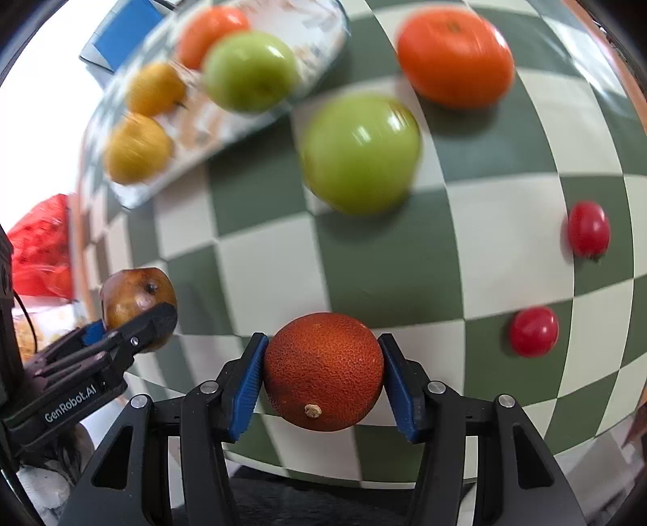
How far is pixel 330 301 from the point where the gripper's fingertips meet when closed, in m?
0.03

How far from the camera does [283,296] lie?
15.6 cm

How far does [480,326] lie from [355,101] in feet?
0.42

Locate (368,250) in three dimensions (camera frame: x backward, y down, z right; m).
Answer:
(-0.132, -0.013, 0.025)

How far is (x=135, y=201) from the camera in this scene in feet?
0.54

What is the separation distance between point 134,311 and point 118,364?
0.130 feet

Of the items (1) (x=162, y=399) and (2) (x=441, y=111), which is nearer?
(2) (x=441, y=111)

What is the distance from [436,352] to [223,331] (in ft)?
0.50

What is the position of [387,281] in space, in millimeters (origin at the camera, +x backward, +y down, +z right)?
(-131, 4, 35)

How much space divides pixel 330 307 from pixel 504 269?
0.335 feet

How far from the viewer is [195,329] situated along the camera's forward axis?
194 millimetres

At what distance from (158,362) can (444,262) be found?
30.2cm

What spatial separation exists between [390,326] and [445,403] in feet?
0.23

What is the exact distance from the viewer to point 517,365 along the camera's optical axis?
0.353 ft

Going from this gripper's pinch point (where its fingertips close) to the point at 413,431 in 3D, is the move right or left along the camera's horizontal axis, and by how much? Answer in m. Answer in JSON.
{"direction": "right", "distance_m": 0.027}

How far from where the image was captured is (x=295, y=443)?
17.6cm

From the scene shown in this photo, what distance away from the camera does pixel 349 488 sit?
0.17m

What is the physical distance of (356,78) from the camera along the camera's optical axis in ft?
0.38

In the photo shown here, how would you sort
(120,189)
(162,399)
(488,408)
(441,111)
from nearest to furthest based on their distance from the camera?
(488,408) < (441,111) < (120,189) < (162,399)

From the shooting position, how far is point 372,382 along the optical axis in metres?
0.09

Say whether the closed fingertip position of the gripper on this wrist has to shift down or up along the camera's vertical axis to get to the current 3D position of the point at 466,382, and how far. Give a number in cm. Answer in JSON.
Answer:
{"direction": "down", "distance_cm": 2.8}

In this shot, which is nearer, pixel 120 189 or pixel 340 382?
pixel 340 382

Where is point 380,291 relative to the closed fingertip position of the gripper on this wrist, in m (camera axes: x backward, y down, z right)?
(-0.004, -0.027, 0.031)

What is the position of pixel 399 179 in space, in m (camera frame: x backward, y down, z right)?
(-0.094, -0.039, 0.032)

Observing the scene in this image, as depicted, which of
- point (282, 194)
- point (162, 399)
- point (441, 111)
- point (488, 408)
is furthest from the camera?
point (162, 399)

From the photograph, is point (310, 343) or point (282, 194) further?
point (282, 194)

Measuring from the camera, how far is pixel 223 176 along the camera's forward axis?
160 mm
